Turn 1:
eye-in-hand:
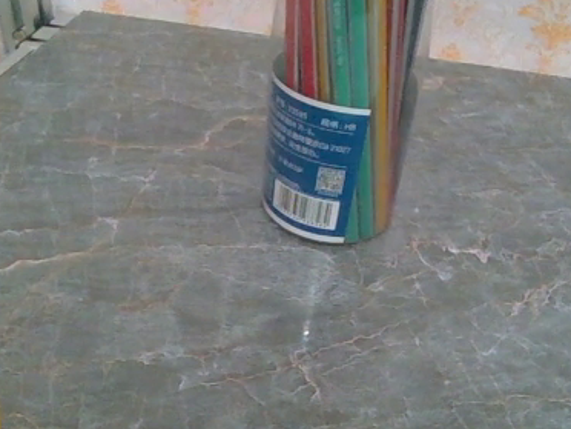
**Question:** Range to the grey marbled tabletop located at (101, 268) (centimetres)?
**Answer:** approximately 26.4 cm

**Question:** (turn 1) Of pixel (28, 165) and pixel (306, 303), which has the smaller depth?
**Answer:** pixel (306, 303)

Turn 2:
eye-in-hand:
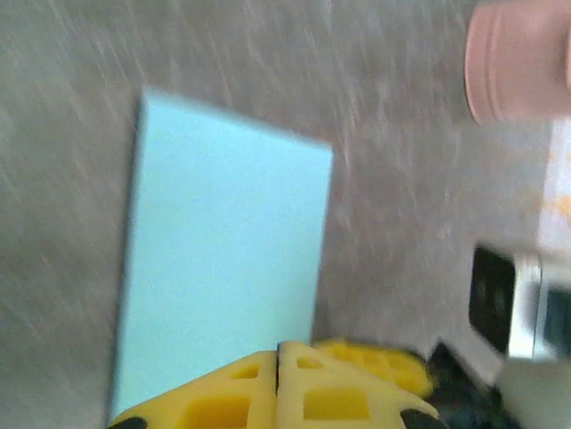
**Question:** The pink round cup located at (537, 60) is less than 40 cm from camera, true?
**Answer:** yep

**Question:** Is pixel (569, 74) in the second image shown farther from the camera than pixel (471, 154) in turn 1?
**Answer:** nope

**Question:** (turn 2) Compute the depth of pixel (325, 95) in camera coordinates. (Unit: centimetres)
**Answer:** approximately 18.0 cm

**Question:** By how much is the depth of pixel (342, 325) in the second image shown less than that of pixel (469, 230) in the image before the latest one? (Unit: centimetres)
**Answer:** 8.9 cm

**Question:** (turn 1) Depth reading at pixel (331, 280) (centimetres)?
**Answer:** approximately 26.8 cm

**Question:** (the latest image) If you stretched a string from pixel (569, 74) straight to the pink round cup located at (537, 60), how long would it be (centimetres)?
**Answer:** approximately 2.1 cm

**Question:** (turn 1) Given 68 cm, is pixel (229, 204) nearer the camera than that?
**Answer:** yep

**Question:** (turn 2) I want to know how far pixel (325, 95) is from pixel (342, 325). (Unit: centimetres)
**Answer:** approximately 11.7 cm

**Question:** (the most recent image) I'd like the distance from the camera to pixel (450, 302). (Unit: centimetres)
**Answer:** approximately 33.5 cm

